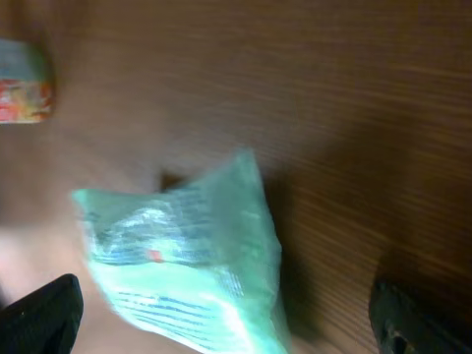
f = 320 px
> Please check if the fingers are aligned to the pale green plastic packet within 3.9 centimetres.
yes
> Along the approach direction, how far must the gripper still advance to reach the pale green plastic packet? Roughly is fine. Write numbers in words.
three centimetres
